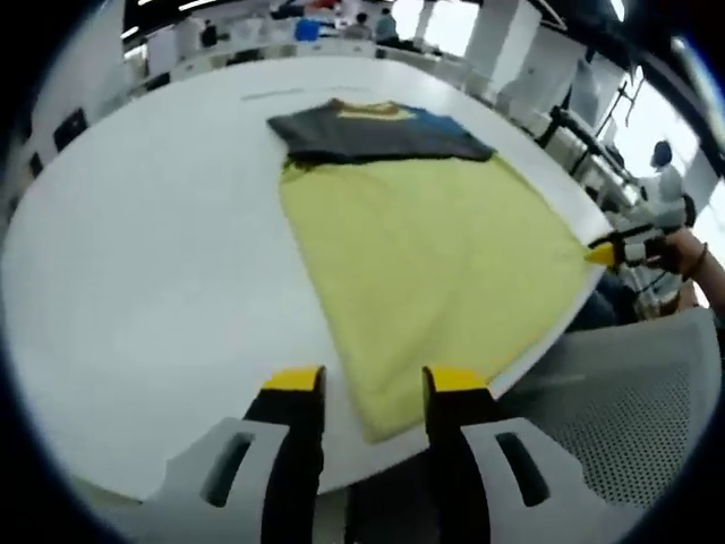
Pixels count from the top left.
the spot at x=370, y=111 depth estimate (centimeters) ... 33.2
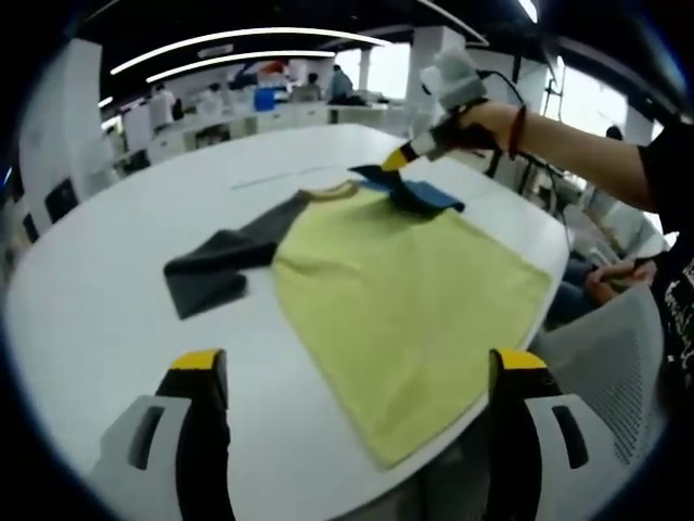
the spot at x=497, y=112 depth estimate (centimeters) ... 18.9
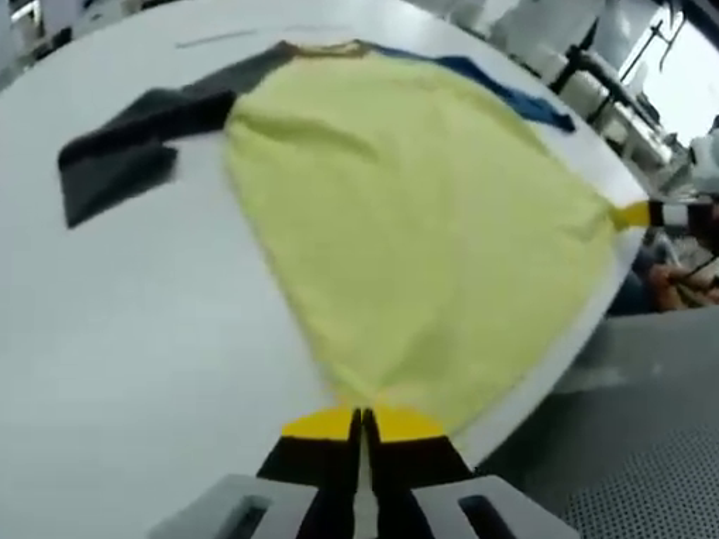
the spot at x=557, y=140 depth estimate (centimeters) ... 34.2
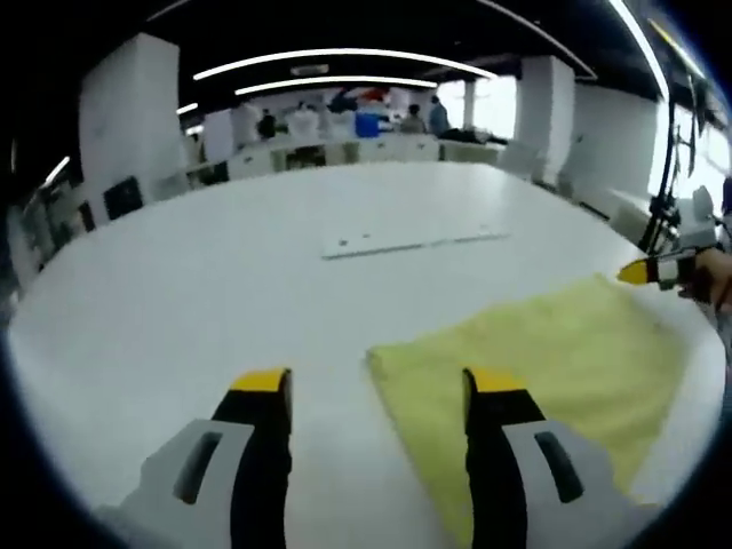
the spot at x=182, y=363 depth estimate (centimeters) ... 15.3
